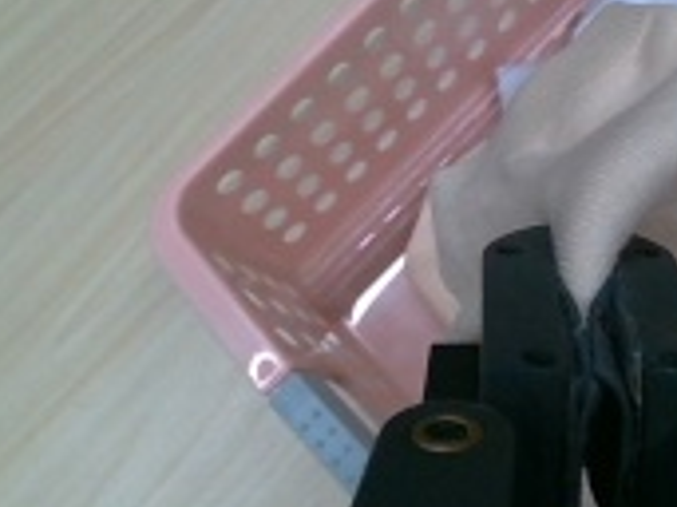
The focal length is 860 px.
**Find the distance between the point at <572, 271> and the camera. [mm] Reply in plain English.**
From the viewpoint of this photo, the point at <572, 271> is 104 mm away.

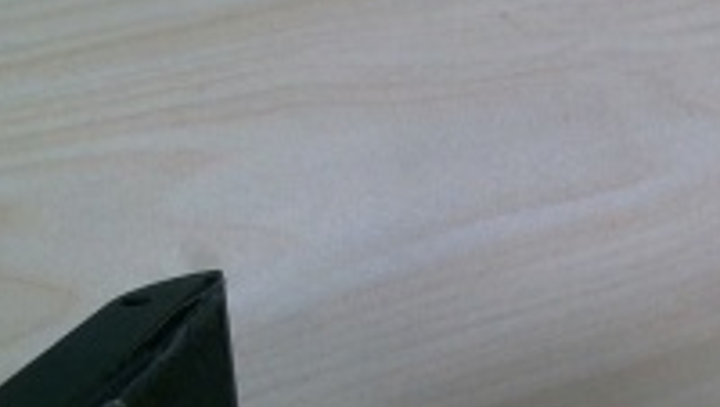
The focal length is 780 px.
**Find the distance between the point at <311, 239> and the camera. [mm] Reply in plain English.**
From the viewpoint of this photo, the point at <311, 239> is 159 mm away.

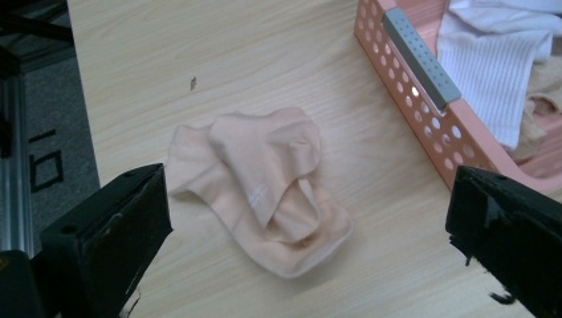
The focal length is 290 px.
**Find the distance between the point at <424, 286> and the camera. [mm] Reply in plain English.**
From the viewpoint of this photo, the point at <424, 286> is 217 mm away.

